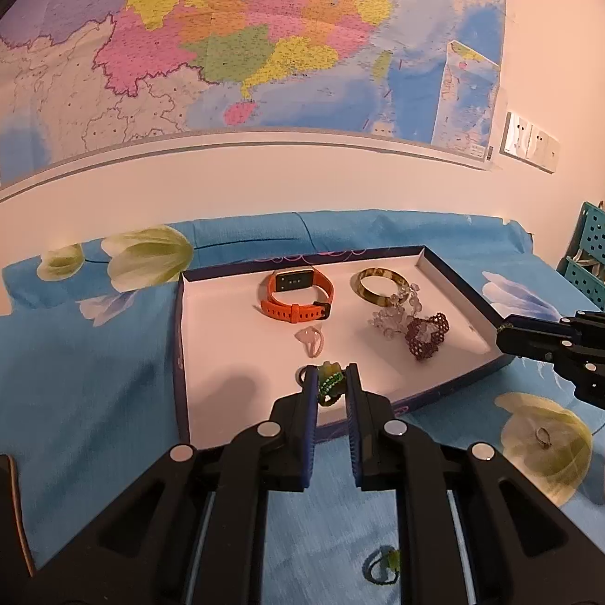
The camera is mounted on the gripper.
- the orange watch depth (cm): 28.8
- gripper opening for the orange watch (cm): 7.0
